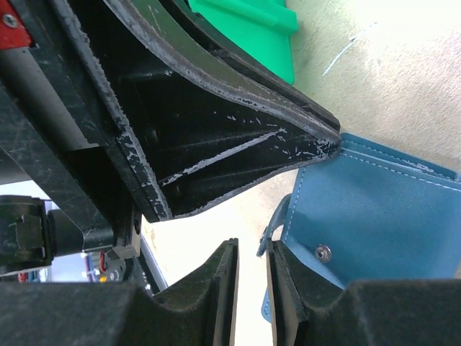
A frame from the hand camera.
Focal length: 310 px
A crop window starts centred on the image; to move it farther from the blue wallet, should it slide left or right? left
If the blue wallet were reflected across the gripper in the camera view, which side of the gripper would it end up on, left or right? left
